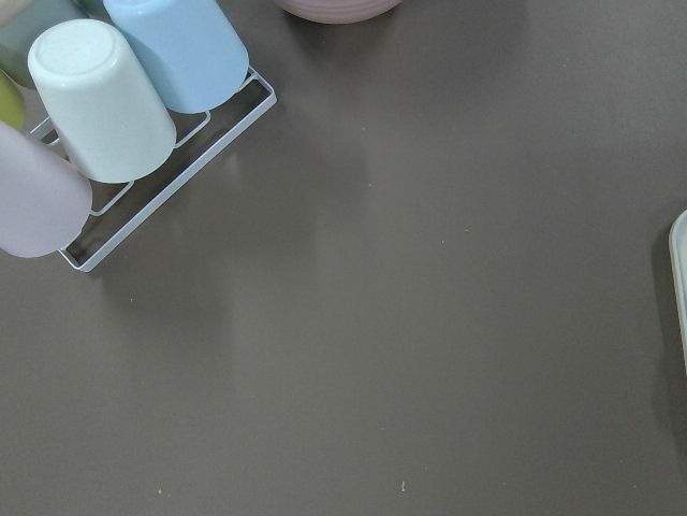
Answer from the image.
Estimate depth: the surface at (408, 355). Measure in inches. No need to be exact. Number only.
16
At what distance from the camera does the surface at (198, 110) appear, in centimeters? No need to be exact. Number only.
36
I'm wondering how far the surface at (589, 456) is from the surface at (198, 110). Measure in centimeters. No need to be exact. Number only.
39
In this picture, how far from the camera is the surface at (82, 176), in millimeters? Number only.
351
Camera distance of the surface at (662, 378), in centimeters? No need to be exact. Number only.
39
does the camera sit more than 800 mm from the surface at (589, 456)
no
